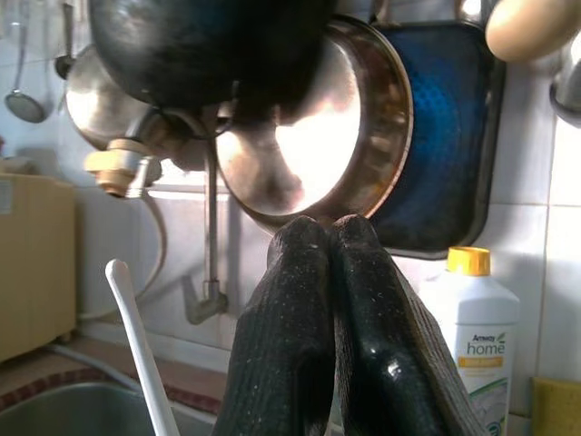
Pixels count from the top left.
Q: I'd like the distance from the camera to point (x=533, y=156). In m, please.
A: It's roughly 0.405 metres from the lens.
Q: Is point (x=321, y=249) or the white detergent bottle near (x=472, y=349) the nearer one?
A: Point (x=321, y=249) is nearer.
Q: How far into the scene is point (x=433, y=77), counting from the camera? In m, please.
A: 0.380 metres.
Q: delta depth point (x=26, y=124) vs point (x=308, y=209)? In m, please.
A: It's 0.287 metres farther away.
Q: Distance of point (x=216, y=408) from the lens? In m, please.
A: Maybe 0.470 metres.
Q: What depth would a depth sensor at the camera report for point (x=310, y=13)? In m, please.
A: The camera is 0.373 metres from point (x=310, y=13).
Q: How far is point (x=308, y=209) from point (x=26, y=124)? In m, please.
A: Around 0.627 metres, point to point.
